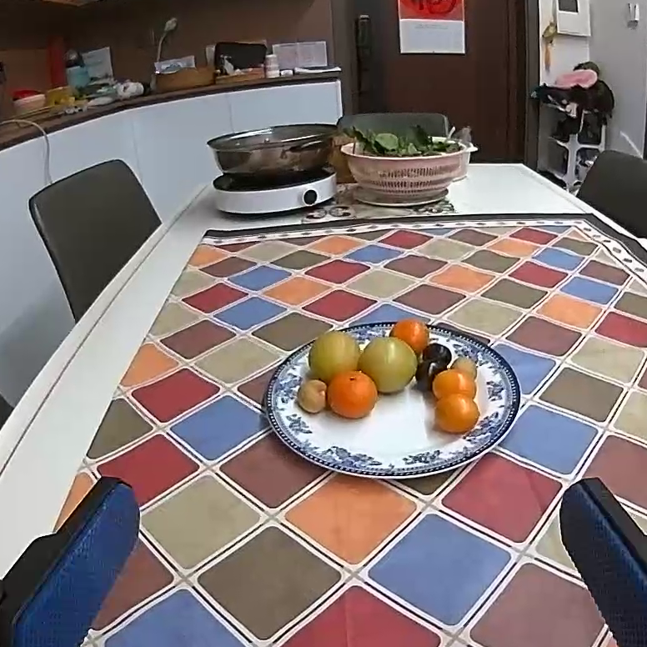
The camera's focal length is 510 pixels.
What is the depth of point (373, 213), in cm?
92.2
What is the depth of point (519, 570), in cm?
28.1
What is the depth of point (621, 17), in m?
1.671
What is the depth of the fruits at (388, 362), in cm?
43.1
